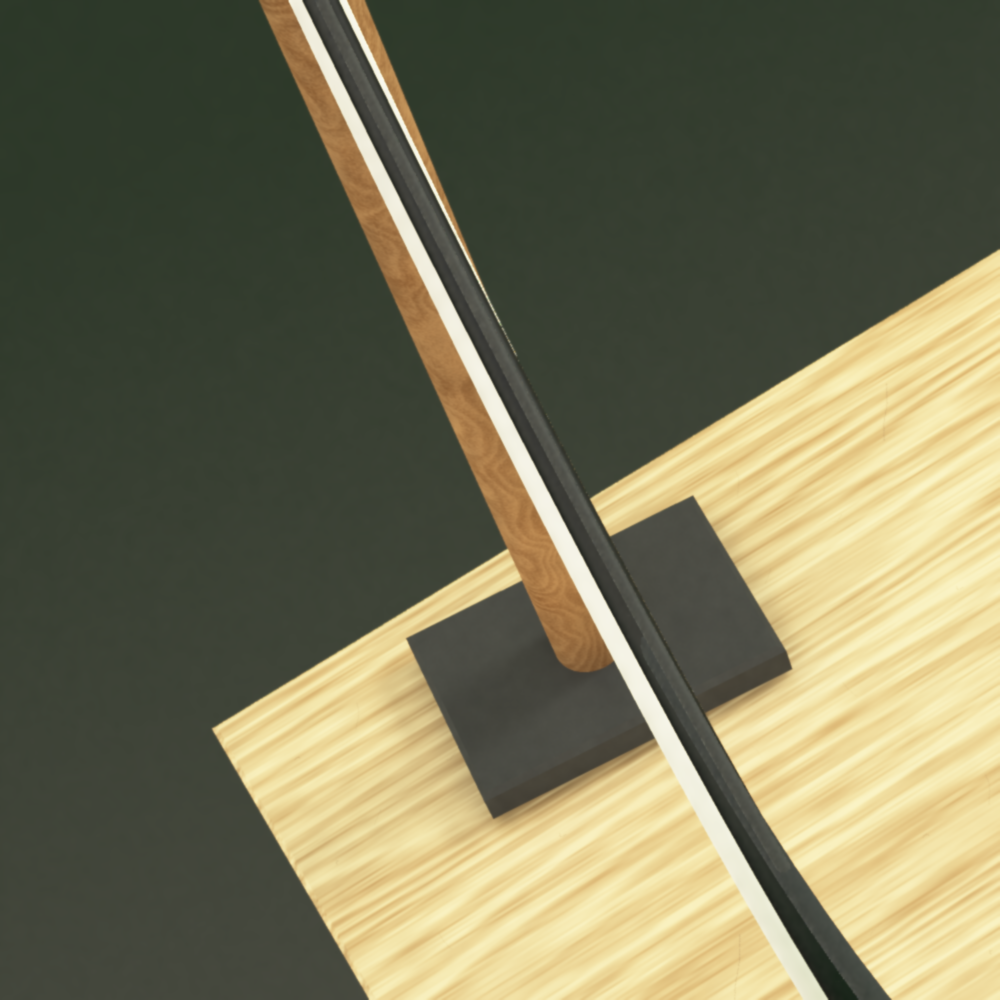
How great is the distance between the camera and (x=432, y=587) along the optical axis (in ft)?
6.607

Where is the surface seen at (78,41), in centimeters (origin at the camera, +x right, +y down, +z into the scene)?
(-36.3, -39.5, 247.2)

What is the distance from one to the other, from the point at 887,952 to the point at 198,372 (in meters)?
1.390

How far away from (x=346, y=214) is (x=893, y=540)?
1.340 meters

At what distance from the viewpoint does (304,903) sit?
188.5 centimetres

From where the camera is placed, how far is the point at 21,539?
2.145 m

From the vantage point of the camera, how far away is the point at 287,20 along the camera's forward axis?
71.8 cm

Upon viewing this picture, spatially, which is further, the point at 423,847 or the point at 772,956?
the point at 423,847

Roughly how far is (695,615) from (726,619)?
0.43 inches

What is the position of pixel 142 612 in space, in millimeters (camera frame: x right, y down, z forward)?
(-258, 81, 2071)

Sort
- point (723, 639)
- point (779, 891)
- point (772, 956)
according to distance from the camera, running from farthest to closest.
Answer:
1. point (723, 639)
2. point (772, 956)
3. point (779, 891)

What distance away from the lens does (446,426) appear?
2099 mm

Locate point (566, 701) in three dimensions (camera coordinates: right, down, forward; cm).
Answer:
(2.2, 6.6, 94.2)

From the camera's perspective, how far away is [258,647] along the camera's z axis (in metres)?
2.023

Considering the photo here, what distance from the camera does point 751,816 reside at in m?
0.602

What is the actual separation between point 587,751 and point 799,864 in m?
0.080

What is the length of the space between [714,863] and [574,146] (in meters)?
1.384

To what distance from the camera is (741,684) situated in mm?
937

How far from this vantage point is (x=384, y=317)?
218.1cm

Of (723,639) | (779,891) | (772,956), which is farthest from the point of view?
(723,639)

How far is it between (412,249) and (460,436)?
0.139 metres

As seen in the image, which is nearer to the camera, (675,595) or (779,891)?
(779,891)
